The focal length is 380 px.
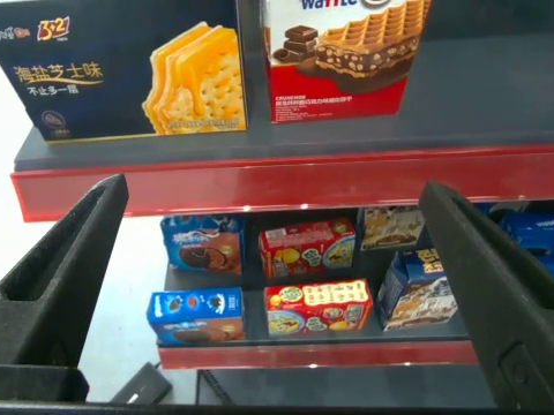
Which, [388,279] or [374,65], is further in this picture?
[388,279]

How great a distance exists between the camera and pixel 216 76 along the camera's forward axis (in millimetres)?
247

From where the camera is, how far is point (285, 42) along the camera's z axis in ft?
0.791

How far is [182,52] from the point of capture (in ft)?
0.765

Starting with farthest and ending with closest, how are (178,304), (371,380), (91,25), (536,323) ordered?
1. (371,380)
2. (178,304)
3. (91,25)
4. (536,323)

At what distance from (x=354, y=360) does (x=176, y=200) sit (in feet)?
1.351

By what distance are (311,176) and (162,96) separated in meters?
0.116

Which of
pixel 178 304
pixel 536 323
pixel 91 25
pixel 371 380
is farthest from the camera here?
pixel 371 380

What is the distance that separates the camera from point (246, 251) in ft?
1.956

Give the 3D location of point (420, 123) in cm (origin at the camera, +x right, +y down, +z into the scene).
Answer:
(10.3, -6.0, 29.2)

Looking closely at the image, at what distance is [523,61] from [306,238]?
0.315m

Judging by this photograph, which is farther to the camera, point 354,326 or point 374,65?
point 354,326

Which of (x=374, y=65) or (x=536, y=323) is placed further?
(x=374, y=65)

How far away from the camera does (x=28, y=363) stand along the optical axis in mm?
68

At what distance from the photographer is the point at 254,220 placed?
0.588 m

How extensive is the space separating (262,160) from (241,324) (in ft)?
1.058

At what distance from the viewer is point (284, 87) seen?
10.46 inches

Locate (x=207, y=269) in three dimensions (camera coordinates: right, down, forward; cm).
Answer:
(-10.9, 9.6, 59.5)

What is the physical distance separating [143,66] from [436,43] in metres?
0.266

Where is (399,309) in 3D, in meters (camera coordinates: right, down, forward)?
(0.161, 0.136, 0.530)

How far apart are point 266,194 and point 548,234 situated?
474 millimetres

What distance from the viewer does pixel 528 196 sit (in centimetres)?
29.9

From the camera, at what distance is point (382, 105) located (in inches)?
11.33
